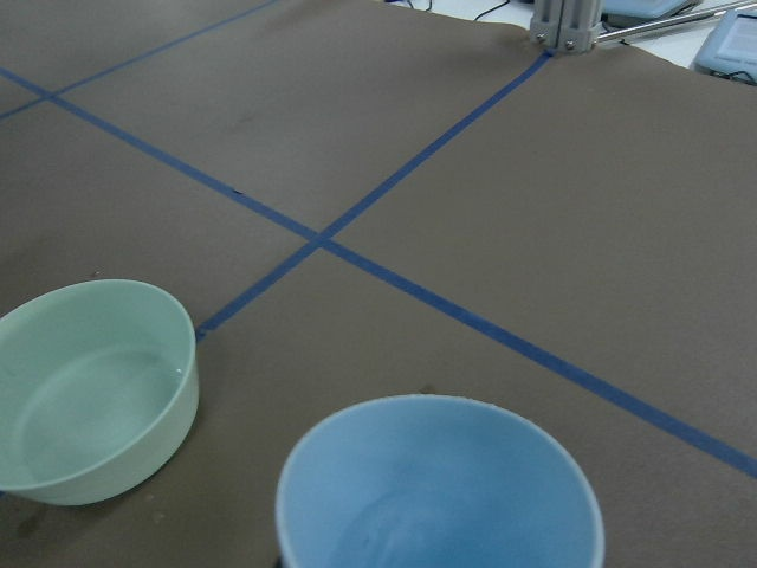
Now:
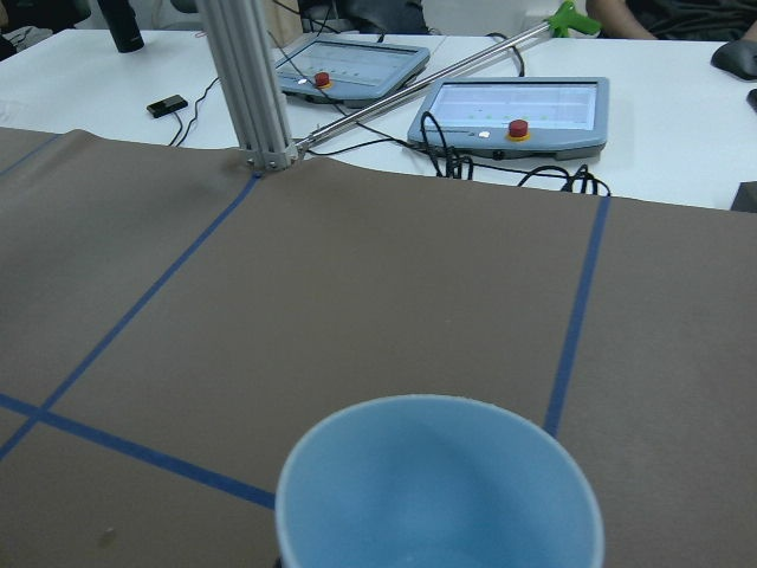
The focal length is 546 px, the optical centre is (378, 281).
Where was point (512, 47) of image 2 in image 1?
out of view
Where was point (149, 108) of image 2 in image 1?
out of view
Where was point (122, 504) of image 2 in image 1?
[435, 356]
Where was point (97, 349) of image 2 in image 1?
[379, 190]
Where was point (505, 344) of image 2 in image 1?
out of view
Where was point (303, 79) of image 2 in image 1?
out of view
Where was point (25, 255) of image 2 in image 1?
[284, 87]
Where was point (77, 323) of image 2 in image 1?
[351, 161]
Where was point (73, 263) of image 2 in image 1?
[339, 104]
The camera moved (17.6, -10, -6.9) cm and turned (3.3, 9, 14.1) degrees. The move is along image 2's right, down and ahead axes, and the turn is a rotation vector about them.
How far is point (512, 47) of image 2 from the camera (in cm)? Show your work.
In image 1: out of view, so can't triangulate
Estimated depth ≈ 108.4 cm
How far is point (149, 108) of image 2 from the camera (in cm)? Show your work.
In image 1: out of view, so can't triangulate
Estimated depth ≈ 111.8 cm
